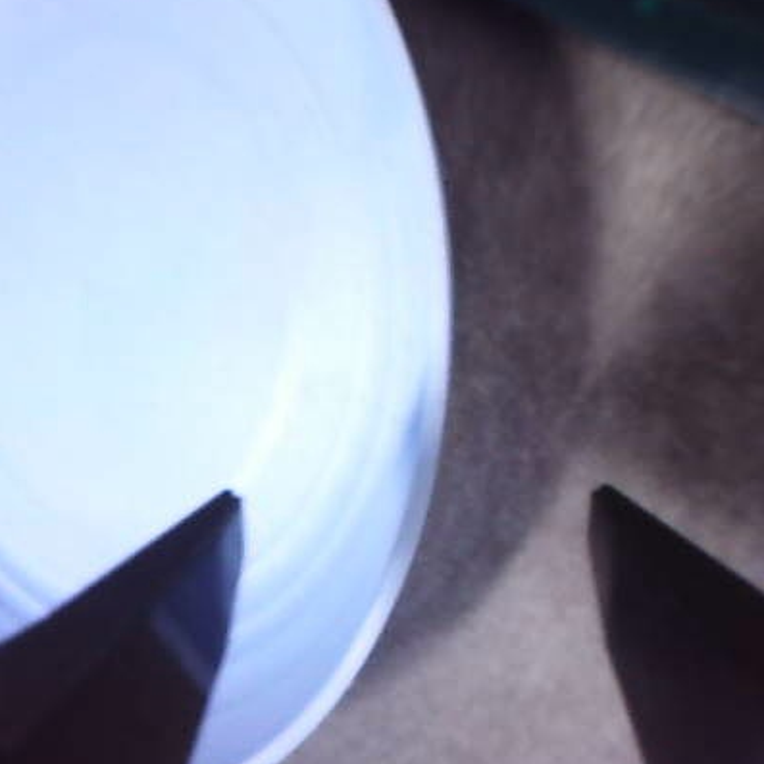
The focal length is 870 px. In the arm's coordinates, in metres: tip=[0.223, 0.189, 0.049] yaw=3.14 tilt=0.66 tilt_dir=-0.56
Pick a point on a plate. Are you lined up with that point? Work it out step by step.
Plate: at (116, 251)
Where the gripper would land if lowered vertically: (422, 513)
Error right in the picture ≈ -0.081 m
Error up in the picture ≈ 0.039 m
Picture right, in the arm's axes = (cos(yaw), sin(yaw)) = (cos(3.14), sin(3.14)) = (-1.000, 0.002)
Picture up, in the arm's axes = (-sin(yaw), cos(yaw)) = (-0.002, -1.000)
Move = error right × picture right + error up × picture up = -0.081 × (-1.000, 0.002) + 0.039 × (-0.002, -1.000) = (0.081, -0.039) m
Goal = tip + move = (0.223, 0.189) + (0.081, -0.039) = (0.304, 0.150) m
Length of the move = √(0.081² + (-0.039)²) = 0.090 m
Lined up (within 0.02 m)? 0.090 ≥ 0.02, so no
